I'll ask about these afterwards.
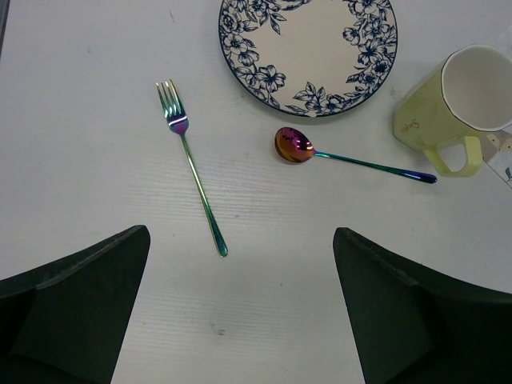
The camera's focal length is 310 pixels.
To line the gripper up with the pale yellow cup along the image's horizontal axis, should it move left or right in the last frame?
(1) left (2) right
2
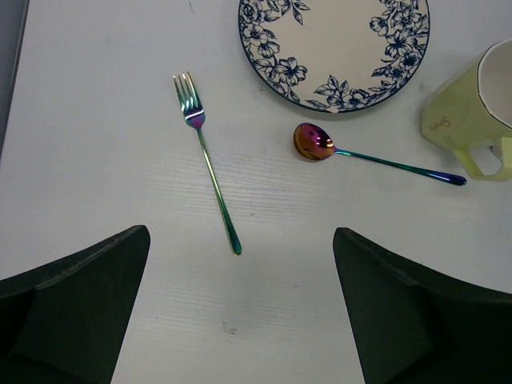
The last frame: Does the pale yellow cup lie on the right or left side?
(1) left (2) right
2
